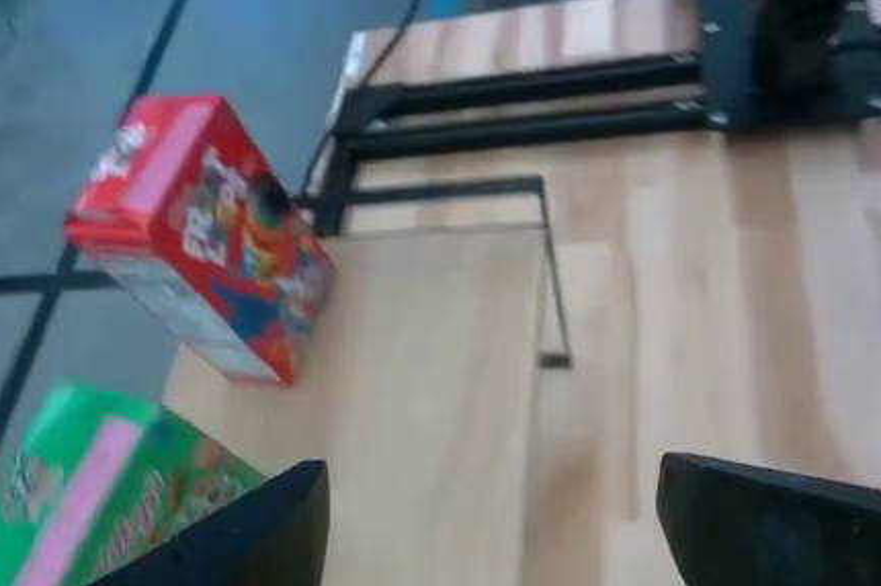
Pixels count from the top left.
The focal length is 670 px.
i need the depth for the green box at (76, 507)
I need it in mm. The green box at (76, 507) is at a depth of 188 mm.
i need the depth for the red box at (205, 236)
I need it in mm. The red box at (205, 236) is at a depth of 266 mm.
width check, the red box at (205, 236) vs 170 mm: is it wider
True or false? False.
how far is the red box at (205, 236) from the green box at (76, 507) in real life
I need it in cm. Going straight from the green box at (76, 507) to the red box at (205, 236) covers 12.2 cm.
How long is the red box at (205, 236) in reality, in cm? The maximum extent of the red box at (205, 236) is roughly 12.8 cm.
